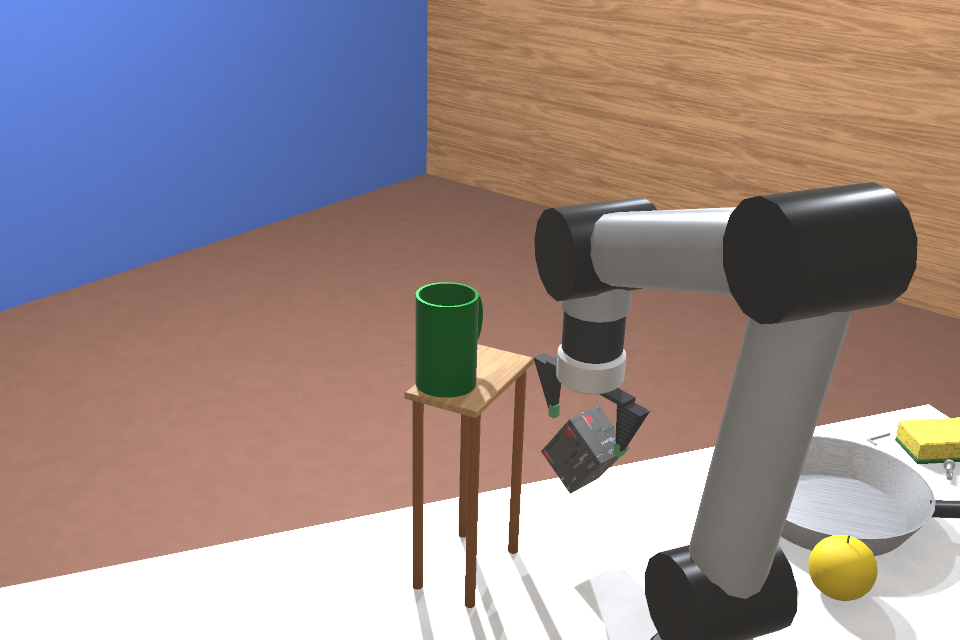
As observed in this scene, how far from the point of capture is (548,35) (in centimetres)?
481.5

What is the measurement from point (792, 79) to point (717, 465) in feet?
11.458

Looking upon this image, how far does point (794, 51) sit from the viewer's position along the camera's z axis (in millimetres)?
4144

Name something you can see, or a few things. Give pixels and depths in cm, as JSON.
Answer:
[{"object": "box", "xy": [582, 449], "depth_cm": 129.1}]

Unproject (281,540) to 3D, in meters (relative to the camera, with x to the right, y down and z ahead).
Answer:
(-0.243, 0.270, 1.355)

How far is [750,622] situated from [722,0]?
3.616 m

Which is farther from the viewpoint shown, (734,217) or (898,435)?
(898,435)

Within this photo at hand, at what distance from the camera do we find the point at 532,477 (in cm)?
301.8

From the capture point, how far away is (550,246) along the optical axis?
46.95 inches

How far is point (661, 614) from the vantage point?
109.2 centimetres

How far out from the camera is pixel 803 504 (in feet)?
4.753

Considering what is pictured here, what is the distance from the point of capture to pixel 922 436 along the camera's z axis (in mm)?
1559

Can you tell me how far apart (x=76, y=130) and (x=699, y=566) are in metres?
3.452

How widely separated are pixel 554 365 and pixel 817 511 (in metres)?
0.419

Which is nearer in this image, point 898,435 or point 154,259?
point 898,435

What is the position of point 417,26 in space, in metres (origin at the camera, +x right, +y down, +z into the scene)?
(-0.292, -1.373, 5.177)

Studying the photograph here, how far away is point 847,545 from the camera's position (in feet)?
4.127
